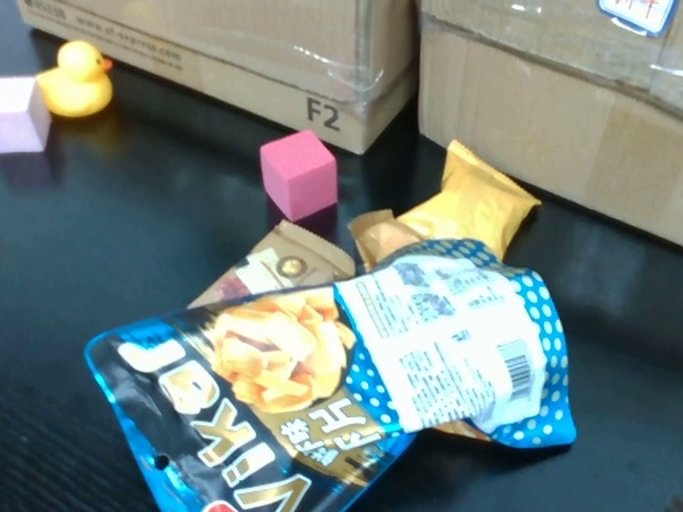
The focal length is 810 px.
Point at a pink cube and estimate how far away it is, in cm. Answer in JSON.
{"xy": [298, 167], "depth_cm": 51.7}
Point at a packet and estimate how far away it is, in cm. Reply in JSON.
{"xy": [262, 407], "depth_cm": 39.6}
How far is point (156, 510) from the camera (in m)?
0.411
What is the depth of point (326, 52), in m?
0.526
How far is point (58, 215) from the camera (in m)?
0.528
